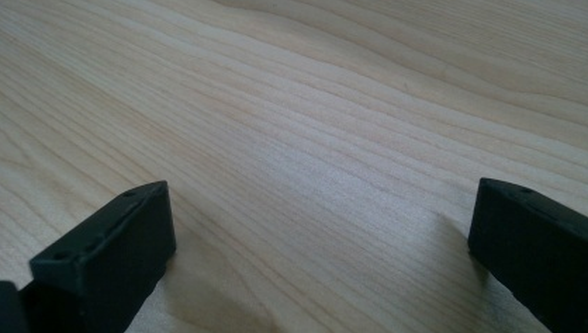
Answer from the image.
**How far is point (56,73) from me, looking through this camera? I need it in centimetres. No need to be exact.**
Looks like 13cm.

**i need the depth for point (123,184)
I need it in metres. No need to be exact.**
Estimated at 0.11m.

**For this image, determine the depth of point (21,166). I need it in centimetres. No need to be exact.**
Looks like 11cm.

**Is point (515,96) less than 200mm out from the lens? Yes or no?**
Yes

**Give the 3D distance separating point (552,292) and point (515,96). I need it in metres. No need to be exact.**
approx 0.09m

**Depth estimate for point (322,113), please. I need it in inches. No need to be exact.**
I'd say 5in.

